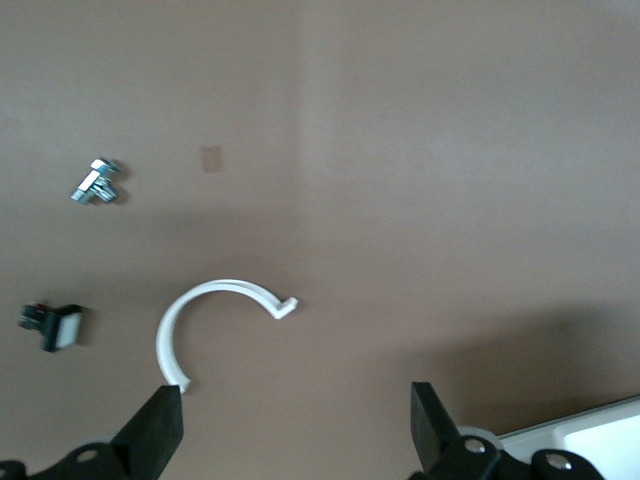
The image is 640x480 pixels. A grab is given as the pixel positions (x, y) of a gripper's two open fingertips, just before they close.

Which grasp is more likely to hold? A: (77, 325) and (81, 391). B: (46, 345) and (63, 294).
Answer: B

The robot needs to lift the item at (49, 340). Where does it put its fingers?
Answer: [[15, 316], [87, 328]]

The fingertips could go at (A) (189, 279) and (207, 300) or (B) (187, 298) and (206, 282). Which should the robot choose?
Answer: A

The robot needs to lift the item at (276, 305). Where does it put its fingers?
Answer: [[188, 280], [204, 300]]

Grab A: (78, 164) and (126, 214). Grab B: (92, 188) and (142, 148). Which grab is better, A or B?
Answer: A

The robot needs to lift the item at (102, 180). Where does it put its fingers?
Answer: [[71, 201], [120, 162]]

